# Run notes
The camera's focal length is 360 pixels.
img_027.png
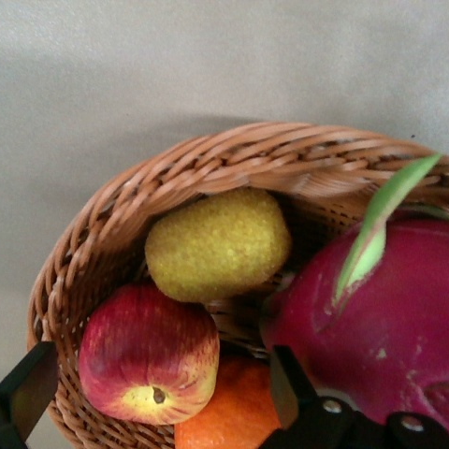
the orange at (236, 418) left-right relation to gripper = right
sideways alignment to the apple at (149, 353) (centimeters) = 0.7 to the left
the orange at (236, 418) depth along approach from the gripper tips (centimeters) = 1.7
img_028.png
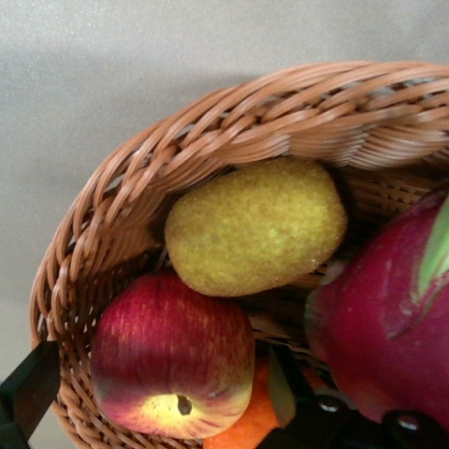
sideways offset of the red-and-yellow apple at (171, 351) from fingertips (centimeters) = 0.5 to the right
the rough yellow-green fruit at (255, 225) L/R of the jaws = right
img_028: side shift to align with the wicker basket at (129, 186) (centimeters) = 0.8 to the left
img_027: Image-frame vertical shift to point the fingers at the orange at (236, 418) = down
